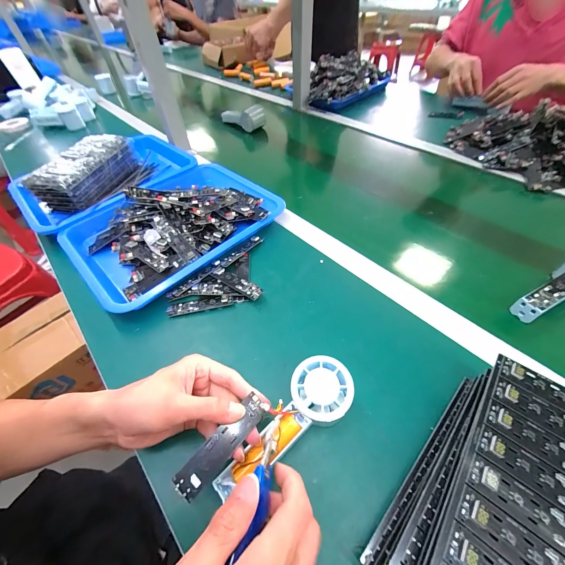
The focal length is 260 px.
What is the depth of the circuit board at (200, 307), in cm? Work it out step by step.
Opposite edges: (166, 312), (234, 297)
Actual size ~ 10.0 cm
Apparent size = sqrt((234 - 166)**2 + (312 - 297)**2) = 70 px
Distance from the camera = focal length * actual size / apparent size = 260 * 10.0 / 70 = 37.1 cm
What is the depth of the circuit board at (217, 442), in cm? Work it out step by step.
Opposite edges: (262, 402), (179, 493)
Actual size ~ 10.7 cm
Apparent size = sqrt((262 - 179)**2 + (493 - 402)**2) = 123 px
Distance from the camera = focal length * actual size / apparent size = 260 * 10.7 / 123 = 22.6 cm
